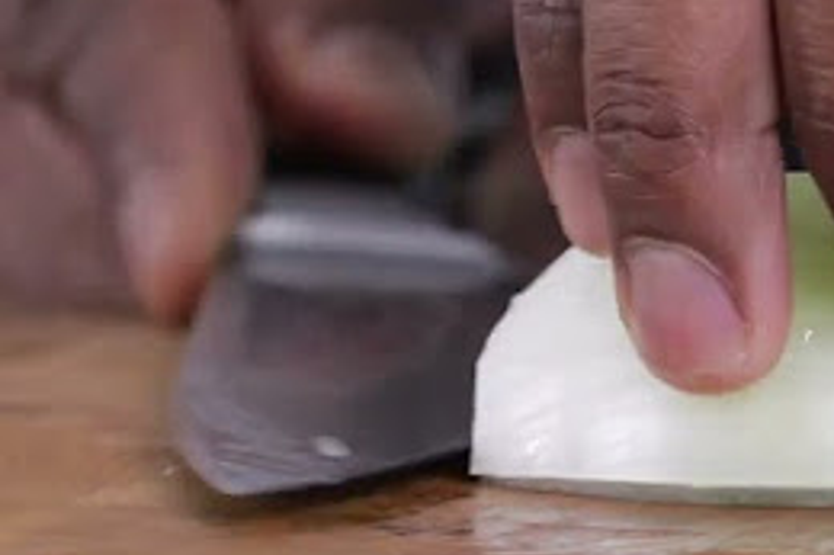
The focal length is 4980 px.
How far off is the onion @ (806, 402) from the knife @ (341, 332)? No need to be exact. Reply in plain English. -> About 9 cm apart.
